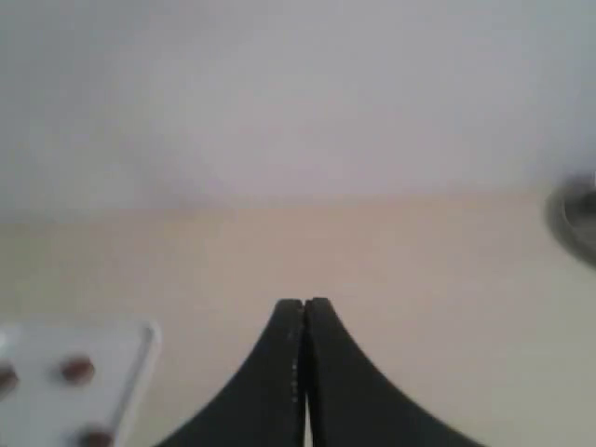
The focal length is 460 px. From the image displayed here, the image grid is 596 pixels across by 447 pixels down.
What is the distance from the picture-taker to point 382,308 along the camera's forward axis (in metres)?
0.51

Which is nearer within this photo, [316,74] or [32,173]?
[316,74]

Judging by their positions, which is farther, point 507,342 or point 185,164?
point 185,164

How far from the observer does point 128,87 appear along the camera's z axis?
523mm

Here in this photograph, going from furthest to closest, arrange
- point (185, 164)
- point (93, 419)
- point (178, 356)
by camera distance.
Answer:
point (185, 164)
point (178, 356)
point (93, 419)

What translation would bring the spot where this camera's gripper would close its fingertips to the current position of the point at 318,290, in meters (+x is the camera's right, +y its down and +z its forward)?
(0.025, 0.067, 0.421)

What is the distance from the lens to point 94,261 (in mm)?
618

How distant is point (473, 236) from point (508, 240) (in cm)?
4.1

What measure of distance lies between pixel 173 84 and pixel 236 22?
103 millimetres

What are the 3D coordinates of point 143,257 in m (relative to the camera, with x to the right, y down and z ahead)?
(-0.203, 0.070, 0.615)

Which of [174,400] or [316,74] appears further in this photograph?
[316,74]

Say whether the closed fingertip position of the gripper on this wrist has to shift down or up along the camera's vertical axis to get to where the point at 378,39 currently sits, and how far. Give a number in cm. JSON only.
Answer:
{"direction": "up", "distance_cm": 20.8}

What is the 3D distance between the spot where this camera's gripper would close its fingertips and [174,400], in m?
0.38

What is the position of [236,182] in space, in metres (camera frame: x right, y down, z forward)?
(-0.082, -0.031, 0.628)

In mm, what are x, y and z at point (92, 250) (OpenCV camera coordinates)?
(-281, 63, 638)

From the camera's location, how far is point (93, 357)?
1.621 ft

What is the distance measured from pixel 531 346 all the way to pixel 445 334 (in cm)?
8.1

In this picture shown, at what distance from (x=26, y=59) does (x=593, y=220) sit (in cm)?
69.5

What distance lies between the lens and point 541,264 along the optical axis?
1.768 ft

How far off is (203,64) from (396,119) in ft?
0.77

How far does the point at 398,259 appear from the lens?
1.860 feet

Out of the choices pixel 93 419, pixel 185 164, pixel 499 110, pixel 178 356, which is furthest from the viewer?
pixel 185 164

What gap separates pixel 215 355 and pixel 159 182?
0.26 metres

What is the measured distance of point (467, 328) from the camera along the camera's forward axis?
0.48m

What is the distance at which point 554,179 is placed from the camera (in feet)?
2.08

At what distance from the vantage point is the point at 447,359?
458 millimetres

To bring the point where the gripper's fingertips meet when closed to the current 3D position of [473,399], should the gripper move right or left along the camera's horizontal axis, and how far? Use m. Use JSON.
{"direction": "right", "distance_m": 0.162}
